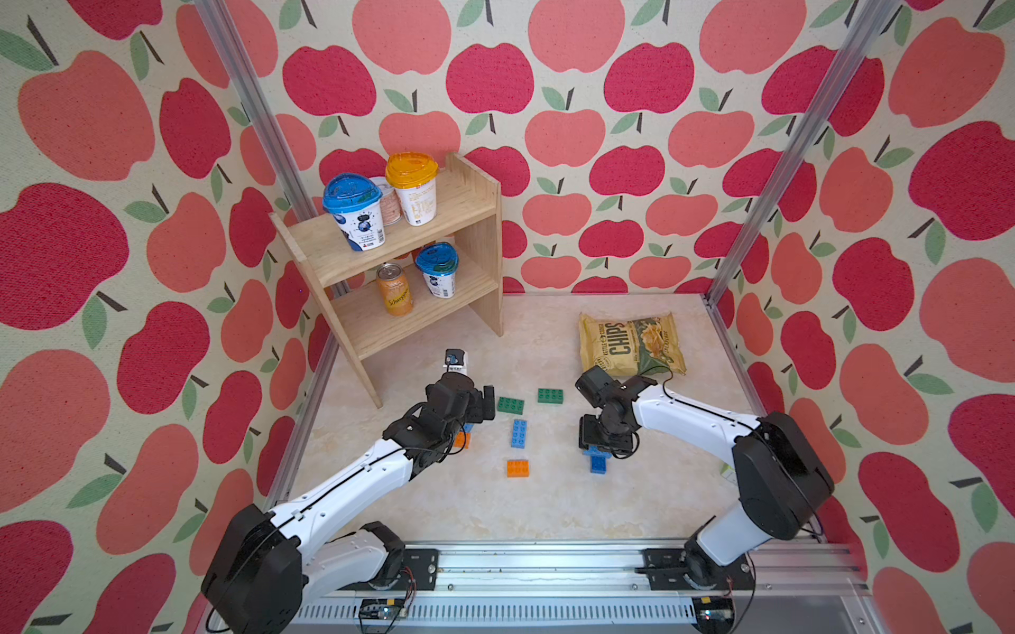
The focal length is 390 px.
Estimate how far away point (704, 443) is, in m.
0.537
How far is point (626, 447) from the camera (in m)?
0.789
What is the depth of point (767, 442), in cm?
50.9
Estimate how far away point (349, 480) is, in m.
0.499
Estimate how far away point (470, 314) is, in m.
1.203
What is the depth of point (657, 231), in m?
1.109
